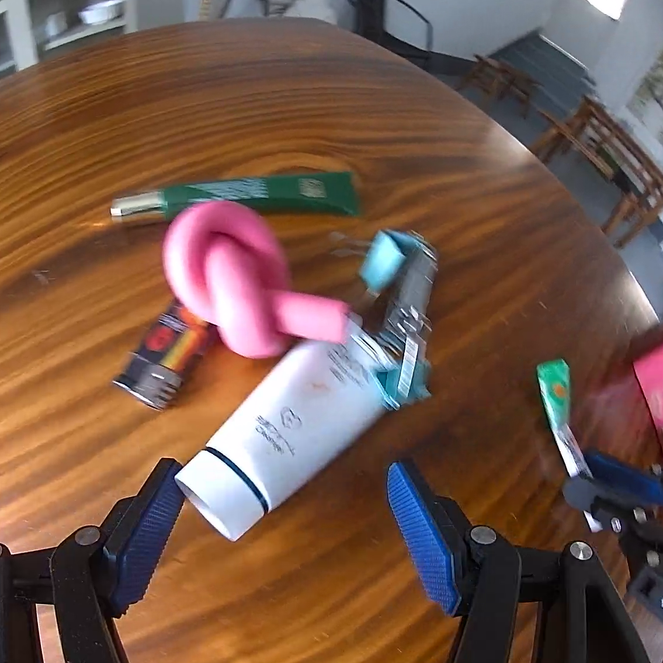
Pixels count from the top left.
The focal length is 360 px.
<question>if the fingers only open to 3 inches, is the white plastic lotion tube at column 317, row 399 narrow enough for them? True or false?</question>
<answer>True.</answer>
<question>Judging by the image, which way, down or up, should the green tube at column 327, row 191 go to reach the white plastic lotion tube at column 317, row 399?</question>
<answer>Down.</answer>
